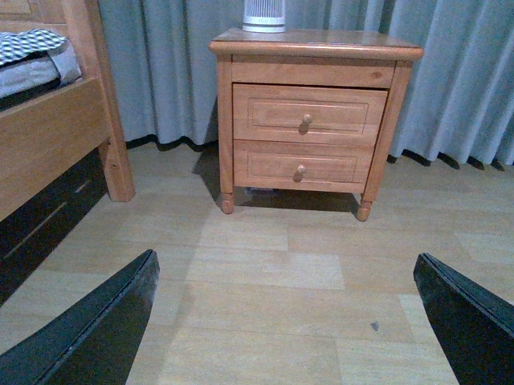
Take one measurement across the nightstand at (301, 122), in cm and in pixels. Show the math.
True span ≈ 44.6 cm
Edges: (217, 118), (394, 128)
Apparent span = sqrt((394 - 217)^2 + (128 - 118)^2) = 177 px
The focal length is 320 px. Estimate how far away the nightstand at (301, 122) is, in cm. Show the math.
Distance = focal length * true span / apparent span = 320 * 44.6 / 177 = 80.6 cm
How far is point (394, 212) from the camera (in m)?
1.020
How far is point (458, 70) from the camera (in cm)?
107.5
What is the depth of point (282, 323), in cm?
66.1
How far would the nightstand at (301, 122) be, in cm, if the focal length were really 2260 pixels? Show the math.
Distance = focal length * true span / apparent span = 2260 * 44.6 / 177 = 569.5 cm
